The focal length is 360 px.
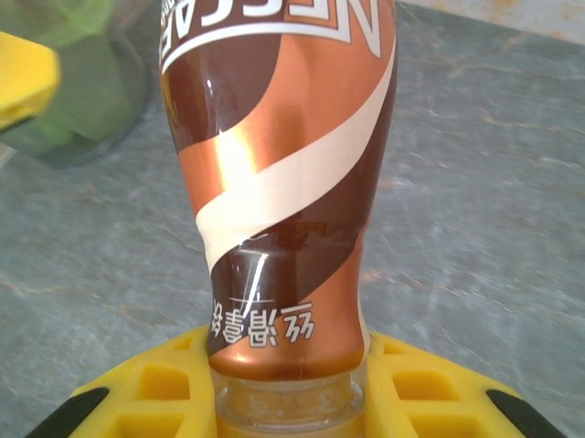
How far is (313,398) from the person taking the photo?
6.6cm

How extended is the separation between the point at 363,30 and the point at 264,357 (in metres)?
0.063

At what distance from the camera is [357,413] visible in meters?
0.068

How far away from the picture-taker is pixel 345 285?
7.3 cm

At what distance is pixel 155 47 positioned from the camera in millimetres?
547

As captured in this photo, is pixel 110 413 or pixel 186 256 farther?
pixel 186 256

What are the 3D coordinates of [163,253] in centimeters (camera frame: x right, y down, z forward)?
(-15.2, 4.3, 40.8)

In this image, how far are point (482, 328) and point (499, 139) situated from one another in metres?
0.194

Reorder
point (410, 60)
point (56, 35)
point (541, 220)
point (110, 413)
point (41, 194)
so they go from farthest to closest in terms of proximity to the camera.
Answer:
1. point (41, 194)
2. point (410, 60)
3. point (56, 35)
4. point (541, 220)
5. point (110, 413)

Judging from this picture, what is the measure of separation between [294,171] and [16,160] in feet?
2.039

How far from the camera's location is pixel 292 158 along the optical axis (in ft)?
0.208

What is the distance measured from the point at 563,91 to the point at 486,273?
0.716ft

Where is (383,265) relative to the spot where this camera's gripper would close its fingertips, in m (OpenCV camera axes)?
(0.085, 0.013, 0.254)

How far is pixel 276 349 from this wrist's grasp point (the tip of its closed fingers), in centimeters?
2.9

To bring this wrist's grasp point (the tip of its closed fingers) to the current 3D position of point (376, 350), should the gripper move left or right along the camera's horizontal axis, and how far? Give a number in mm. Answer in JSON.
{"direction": "right", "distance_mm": 17}

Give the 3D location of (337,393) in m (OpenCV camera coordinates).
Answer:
(0.008, 0.034, 0.068)

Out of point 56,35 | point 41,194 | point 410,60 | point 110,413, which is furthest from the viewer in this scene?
point 41,194

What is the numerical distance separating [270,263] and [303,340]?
16mm

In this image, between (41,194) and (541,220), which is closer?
(541,220)

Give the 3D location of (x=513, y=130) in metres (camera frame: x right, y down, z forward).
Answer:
(0.226, -0.089, 0.369)

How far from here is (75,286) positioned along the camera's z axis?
16.44 inches

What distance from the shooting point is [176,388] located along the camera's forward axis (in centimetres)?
7.1

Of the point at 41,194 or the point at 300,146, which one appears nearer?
the point at 300,146

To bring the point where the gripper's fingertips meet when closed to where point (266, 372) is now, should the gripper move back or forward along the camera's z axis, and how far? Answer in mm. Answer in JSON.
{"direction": "back", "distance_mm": 27}

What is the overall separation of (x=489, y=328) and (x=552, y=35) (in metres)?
0.342

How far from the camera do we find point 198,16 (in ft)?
0.209

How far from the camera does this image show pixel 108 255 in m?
0.424
